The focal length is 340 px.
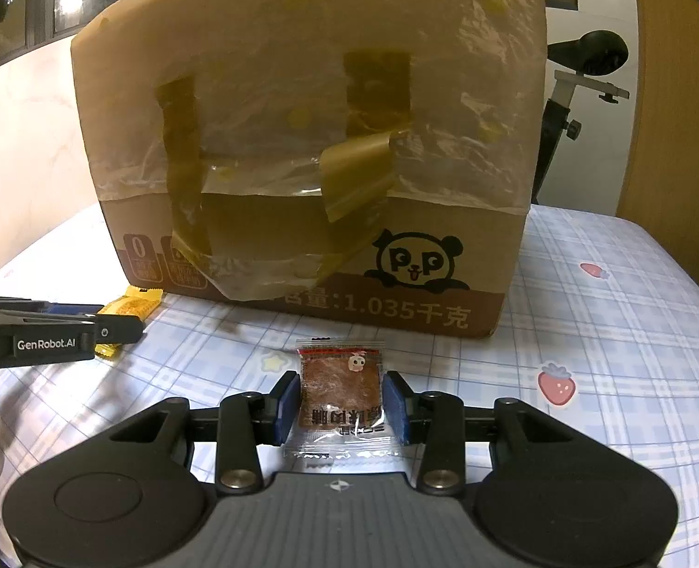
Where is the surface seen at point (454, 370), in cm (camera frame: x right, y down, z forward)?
(5.9, 4.8, 18.2)

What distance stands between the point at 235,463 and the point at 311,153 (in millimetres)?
138

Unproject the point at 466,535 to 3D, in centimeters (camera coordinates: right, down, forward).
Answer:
(1.8, 3.8, 4.0)

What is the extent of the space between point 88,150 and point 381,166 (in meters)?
0.219

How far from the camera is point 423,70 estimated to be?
123mm

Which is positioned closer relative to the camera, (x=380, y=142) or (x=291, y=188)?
(x=380, y=142)

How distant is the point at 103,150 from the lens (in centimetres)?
18.4

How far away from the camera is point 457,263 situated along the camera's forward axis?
174mm

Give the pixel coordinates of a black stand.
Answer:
[568,94]

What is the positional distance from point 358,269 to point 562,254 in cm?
22.4

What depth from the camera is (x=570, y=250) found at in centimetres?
29.3

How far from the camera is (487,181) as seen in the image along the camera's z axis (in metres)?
0.145

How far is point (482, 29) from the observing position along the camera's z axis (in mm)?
106

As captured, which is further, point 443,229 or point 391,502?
point 443,229

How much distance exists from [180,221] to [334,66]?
128 mm

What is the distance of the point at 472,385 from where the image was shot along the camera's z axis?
0.172m

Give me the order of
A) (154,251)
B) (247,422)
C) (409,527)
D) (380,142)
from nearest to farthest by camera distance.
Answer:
(409,527)
(247,422)
(380,142)
(154,251)

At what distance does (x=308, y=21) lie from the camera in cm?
12.0
